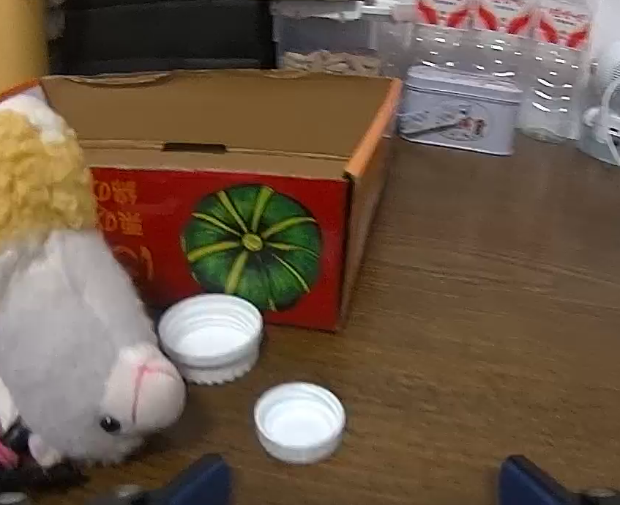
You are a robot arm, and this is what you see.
1. In terms of distance from the camera, by what margin does the spot at 177,1 exceed the spot at 353,456?
around 342 mm
2. is the spot at 236,459 further away than 70 mm from cam
Reply YES or NO.
YES
3. How far back from the lens is the small white cap at 299,421?
around 176 mm
4. Give me the range from the camera to the larger white lid at 212,336.
around 207 mm
5. Estimate the true distance between the small white cap at 299,421 and the box at 234,215.
around 85 mm
